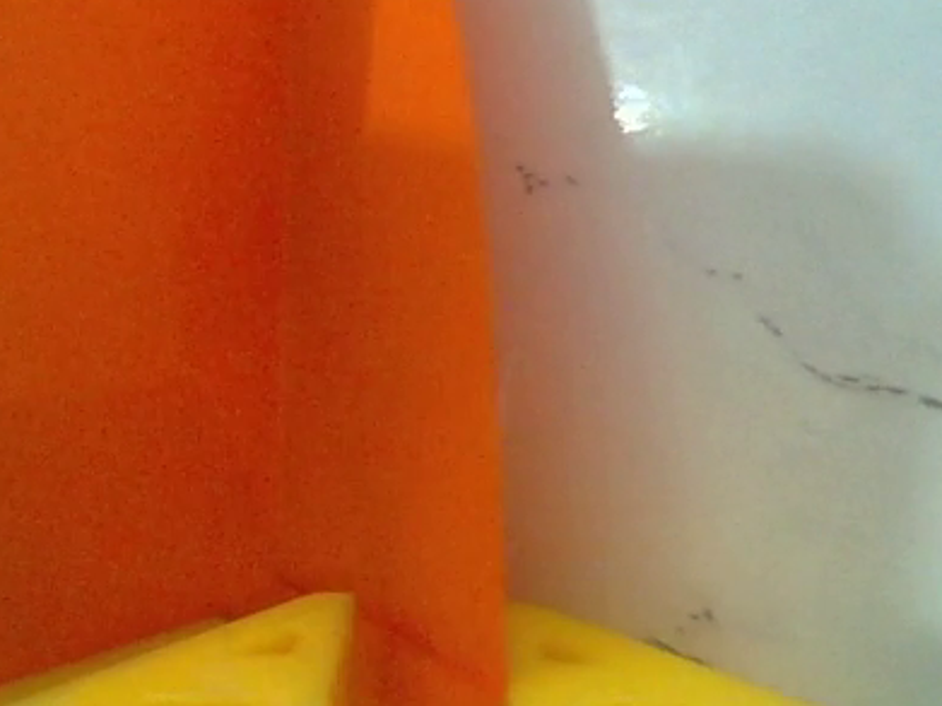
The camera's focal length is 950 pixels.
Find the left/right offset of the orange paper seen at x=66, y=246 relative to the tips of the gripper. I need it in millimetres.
33 left

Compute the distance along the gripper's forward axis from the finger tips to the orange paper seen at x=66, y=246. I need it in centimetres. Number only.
0.9

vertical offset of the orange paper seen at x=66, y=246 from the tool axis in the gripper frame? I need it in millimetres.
38 up

